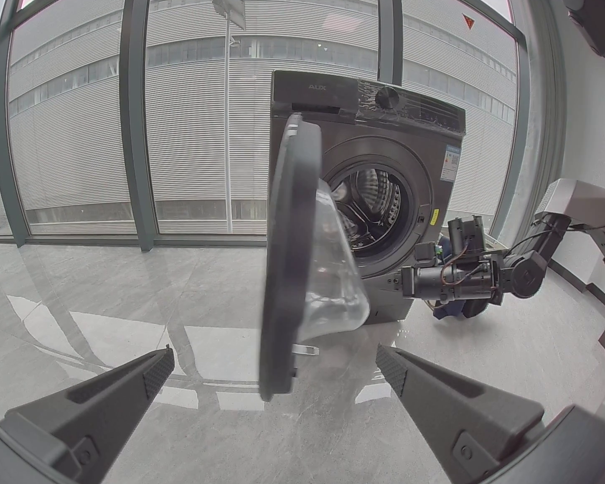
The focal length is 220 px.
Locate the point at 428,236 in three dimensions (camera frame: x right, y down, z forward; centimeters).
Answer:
(43.4, -1.8, 70.3)

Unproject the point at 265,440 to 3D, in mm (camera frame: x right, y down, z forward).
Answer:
(-76, 519, 435)

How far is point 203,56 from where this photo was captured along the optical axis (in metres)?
0.909

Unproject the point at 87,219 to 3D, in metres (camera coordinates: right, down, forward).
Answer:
(-1.602, -0.177, 1.142)

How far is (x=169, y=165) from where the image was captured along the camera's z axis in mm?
1151

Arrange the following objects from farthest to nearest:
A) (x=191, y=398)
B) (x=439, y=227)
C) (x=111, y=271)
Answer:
(x=111, y=271)
(x=439, y=227)
(x=191, y=398)

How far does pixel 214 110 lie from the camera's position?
41.98 inches

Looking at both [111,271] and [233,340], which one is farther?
[111,271]

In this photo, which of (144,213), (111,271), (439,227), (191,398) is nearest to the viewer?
(191,398)

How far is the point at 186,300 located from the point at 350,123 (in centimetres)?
92.5

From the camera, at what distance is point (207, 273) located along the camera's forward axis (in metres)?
1.075

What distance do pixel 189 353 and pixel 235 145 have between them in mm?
1112

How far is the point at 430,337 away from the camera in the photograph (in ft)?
2.692

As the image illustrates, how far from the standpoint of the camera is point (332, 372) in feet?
2.167

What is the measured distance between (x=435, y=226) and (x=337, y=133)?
17.88 inches

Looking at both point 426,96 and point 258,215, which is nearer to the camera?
point 426,96

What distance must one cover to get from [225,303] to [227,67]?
1269 mm

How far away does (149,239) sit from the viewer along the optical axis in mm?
1203

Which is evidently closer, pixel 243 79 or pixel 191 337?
pixel 191 337

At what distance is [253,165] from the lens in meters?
1.249

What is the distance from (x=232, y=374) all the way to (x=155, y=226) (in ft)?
3.804

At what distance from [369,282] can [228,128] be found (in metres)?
1.106

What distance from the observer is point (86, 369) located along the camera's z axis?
0.447 meters
